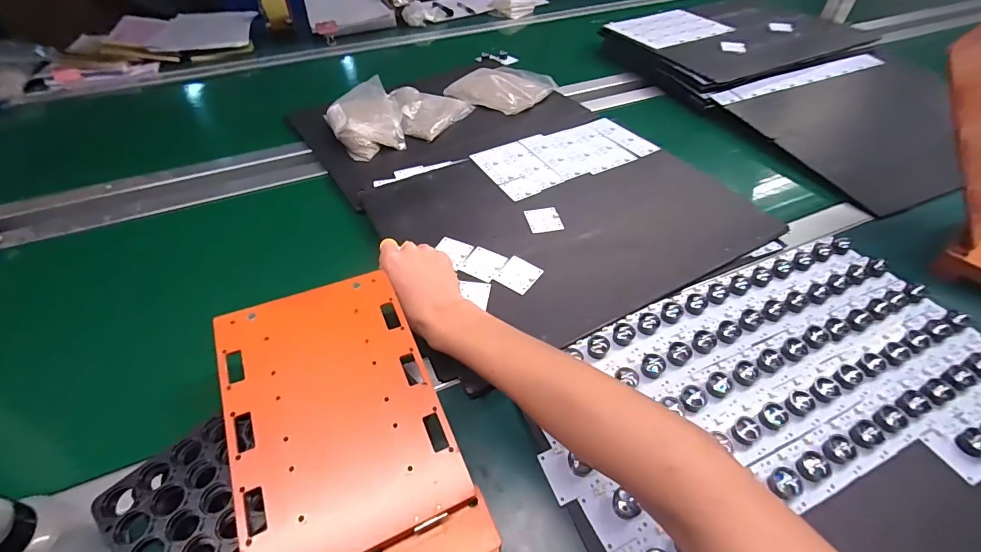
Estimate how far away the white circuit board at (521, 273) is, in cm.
51.4
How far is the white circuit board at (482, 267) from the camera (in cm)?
52.6
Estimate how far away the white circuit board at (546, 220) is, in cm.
57.5
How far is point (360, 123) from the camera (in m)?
0.72
